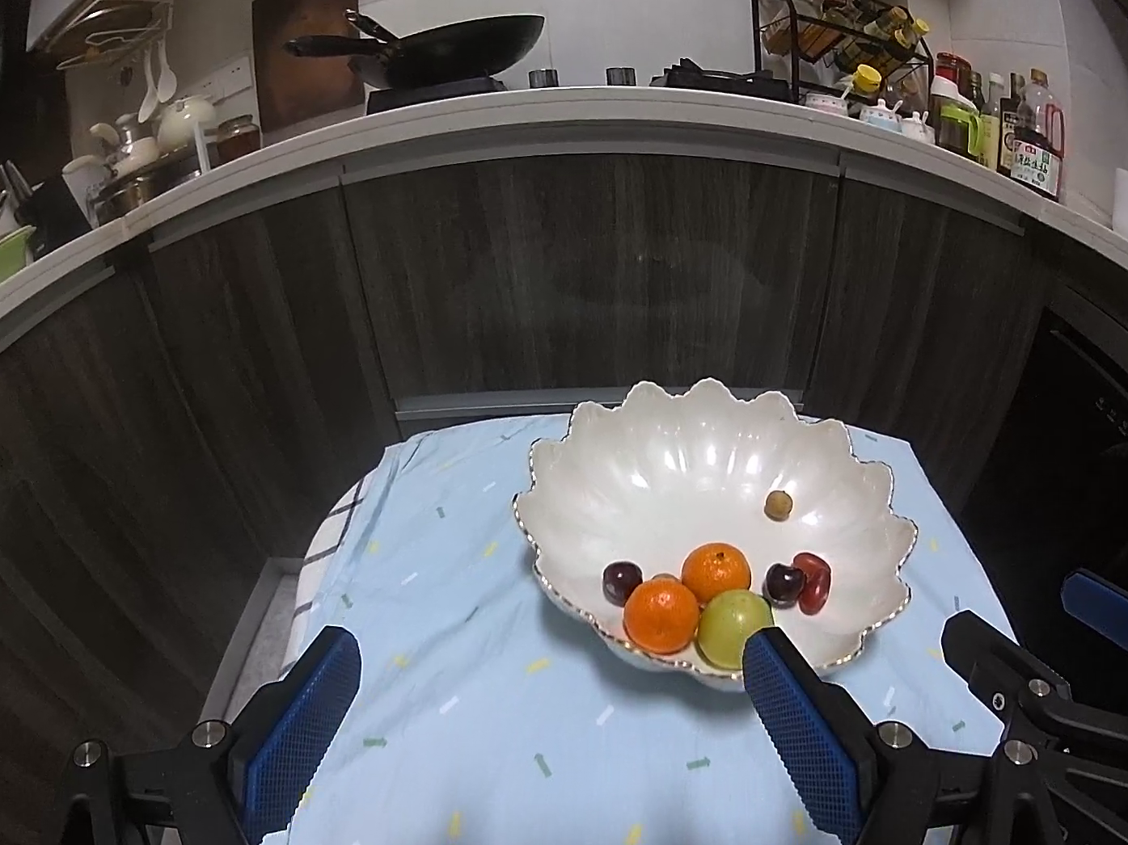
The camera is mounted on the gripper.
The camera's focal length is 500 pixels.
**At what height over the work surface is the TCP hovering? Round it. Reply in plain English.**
The drop is 0.17 meters.

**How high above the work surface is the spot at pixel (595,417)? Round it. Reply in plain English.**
It's 0.06 meters up.

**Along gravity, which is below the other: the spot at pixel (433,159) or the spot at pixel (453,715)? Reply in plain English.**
It's the spot at pixel (453,715).

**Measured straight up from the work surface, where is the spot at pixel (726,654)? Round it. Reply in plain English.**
It's 0.03 meters up.

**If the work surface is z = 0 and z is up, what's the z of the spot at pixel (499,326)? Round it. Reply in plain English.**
It's 0.05 meters up.

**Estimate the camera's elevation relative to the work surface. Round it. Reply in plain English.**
The camera is at 0.29 meters.

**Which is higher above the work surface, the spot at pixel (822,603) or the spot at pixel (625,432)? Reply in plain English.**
The spot at pixel (625,432) is higher.

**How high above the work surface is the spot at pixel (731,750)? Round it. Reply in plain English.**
Its height is 0.00 meters.

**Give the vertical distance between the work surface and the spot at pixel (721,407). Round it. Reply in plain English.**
It's 0.06 meters up.

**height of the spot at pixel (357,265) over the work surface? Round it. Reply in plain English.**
It's 0.15 meters up.

